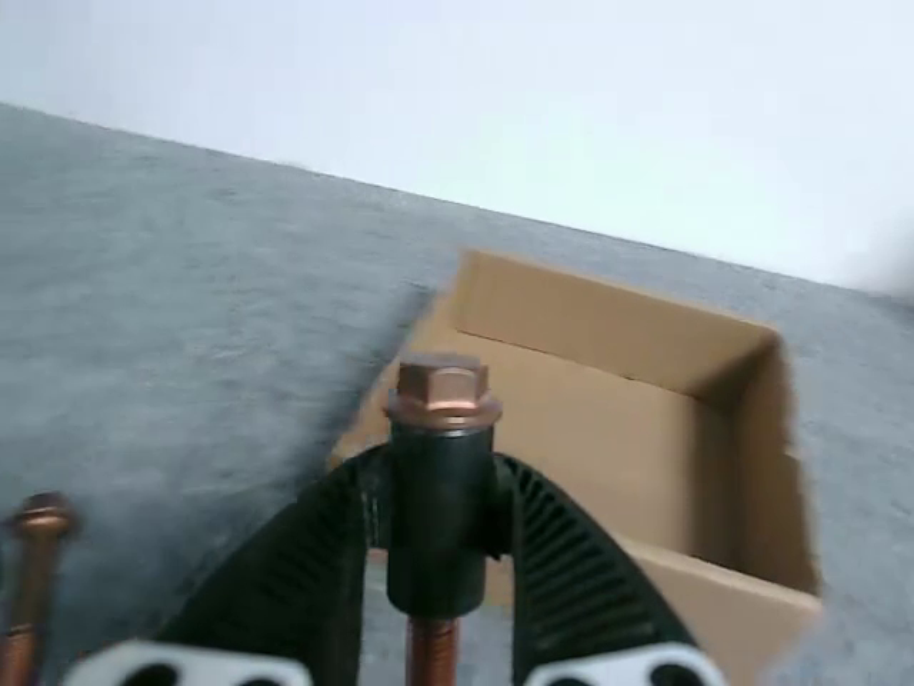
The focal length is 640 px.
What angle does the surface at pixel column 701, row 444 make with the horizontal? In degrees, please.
0
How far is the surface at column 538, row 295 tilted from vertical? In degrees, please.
1
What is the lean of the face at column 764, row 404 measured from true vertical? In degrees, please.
1
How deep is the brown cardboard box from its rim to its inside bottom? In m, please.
0.05
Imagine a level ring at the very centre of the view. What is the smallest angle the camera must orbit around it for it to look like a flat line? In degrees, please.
37
